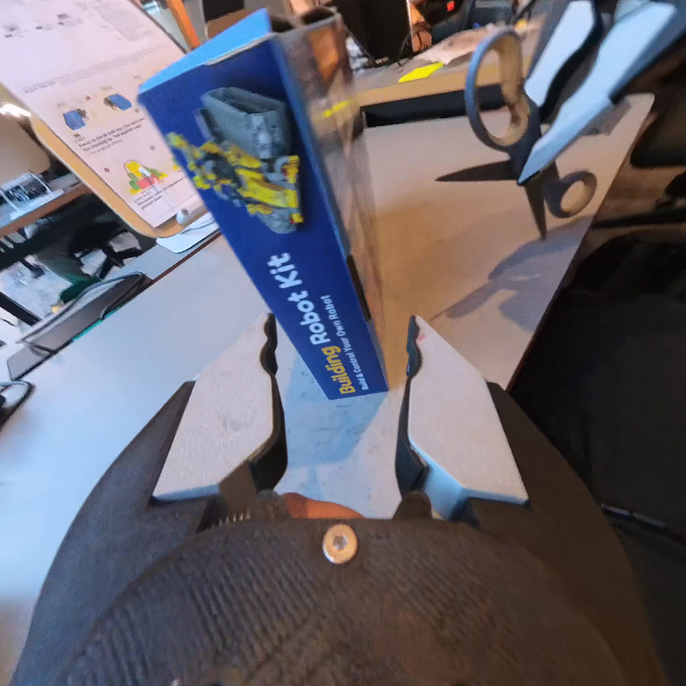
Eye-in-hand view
How far back from the lens is pixel (9,477)?
[a] 31cm
[b] 61cm
[a]
Where along the depth axis is pixel (301,128), counting from the camera?
[a] 6cm
[b] 3cm
[c] 11cm
[d] 21cm
[c]
Calculate the distance from pixel (28,175) to pixel (548,48).
[a] 417cm
[b] 194cm
[b]
Does pixel (161,83) appear deeper in the image than pixel (548,48)?
[a] Yes
[b] No
[b]
What is the depth value of pixel (31,361)?
[a] 47cm
[b] 22cm
[c] 5cm
[d] 11cm
[a]
Which is nearer in depth, pixel (28,594) or pixel (28,175)?
[a] pixel (28,175)
[b] pixel (28,594)
[b]
